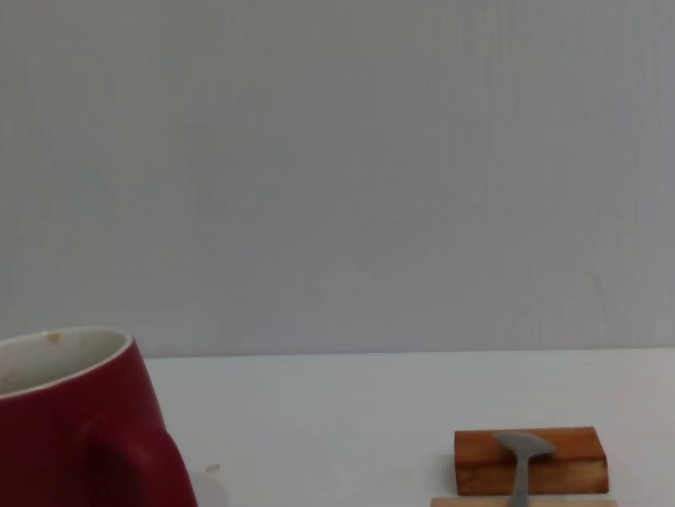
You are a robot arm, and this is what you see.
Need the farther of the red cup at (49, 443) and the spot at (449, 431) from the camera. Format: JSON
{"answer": "spot at (449, 431)"}
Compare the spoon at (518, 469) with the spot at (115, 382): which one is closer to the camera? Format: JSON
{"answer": "spot at (115, 382)"}
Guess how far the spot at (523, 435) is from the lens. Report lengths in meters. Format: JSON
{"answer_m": 0.305}
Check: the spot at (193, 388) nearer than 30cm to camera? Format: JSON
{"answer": false}
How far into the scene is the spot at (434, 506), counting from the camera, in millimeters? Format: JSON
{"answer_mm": 274}
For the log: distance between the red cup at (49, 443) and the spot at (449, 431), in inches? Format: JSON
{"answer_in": 8.0}
